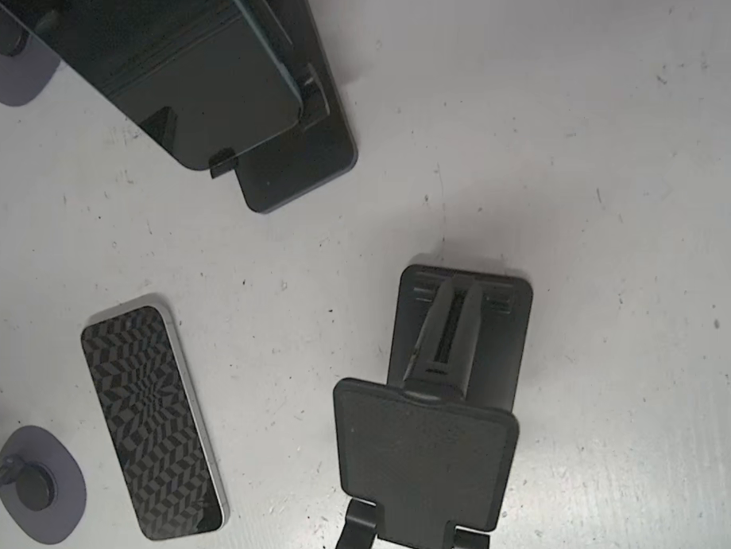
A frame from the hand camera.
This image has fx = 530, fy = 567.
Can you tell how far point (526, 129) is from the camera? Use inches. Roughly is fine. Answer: 11 in.
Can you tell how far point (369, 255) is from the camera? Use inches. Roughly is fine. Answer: 12 in.
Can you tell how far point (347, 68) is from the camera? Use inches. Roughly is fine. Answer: 12 in.
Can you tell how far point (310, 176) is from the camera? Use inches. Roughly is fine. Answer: 12 in.
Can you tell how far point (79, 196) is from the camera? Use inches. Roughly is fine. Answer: 14 in.
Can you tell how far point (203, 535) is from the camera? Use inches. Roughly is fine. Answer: 13 in.
